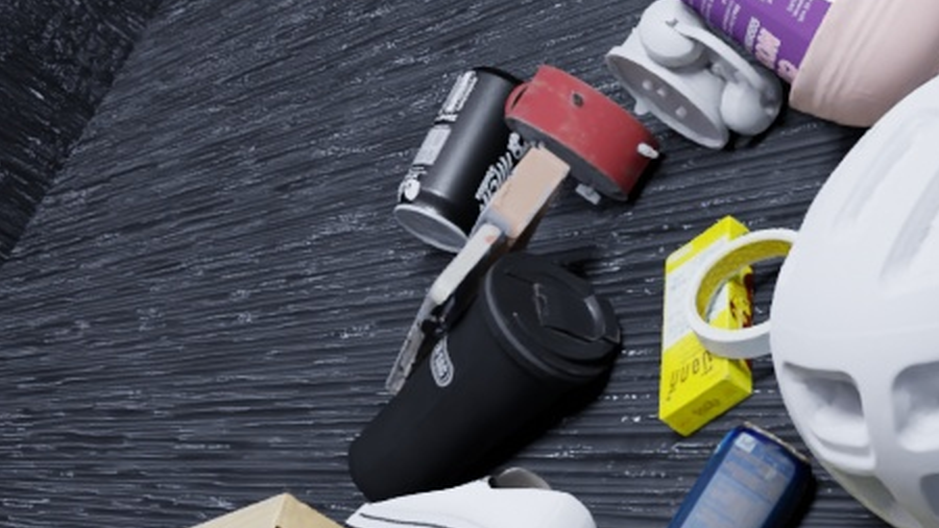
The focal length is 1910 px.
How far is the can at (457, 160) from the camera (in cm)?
162.5
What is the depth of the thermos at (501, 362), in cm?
136.7
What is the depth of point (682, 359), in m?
1.232
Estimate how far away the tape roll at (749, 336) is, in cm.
119.3
